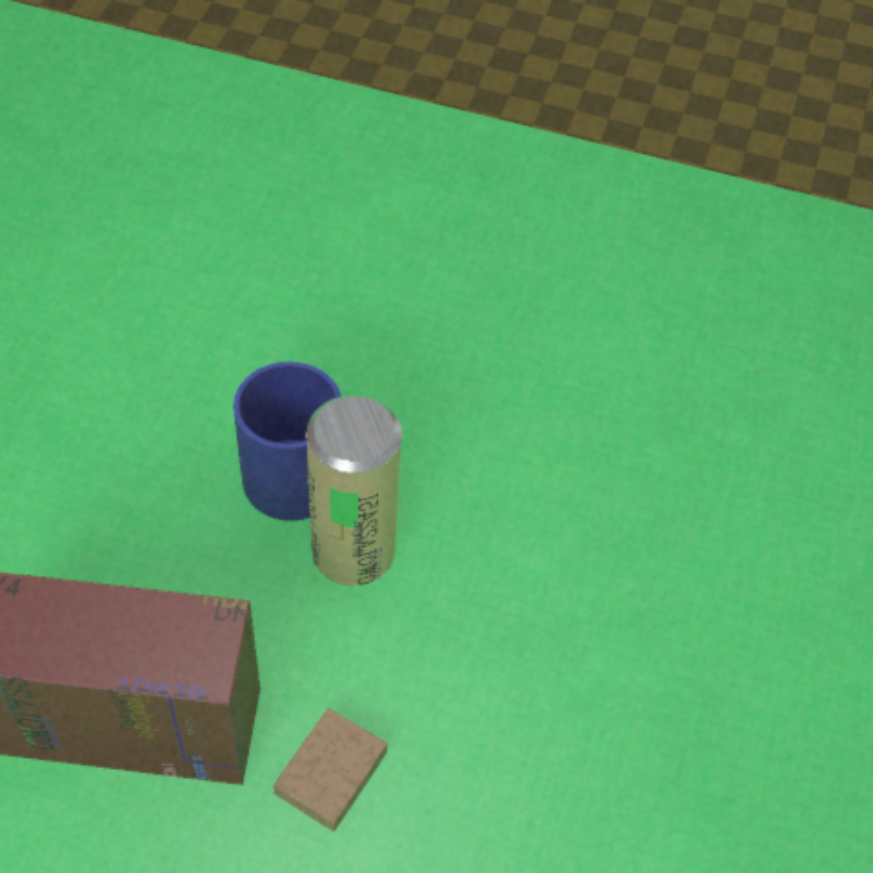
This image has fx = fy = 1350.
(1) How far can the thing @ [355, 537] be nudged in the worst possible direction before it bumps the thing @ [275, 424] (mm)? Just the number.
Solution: 10
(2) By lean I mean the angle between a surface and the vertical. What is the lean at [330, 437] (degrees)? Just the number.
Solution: 90
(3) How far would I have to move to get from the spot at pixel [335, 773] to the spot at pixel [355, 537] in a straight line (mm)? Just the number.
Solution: 135
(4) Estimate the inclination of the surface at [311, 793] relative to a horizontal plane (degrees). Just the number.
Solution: 1
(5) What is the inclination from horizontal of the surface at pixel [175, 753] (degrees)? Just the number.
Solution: 90
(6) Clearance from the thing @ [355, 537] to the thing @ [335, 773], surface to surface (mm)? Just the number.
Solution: 87
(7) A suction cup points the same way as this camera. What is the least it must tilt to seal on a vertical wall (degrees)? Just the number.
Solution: 54
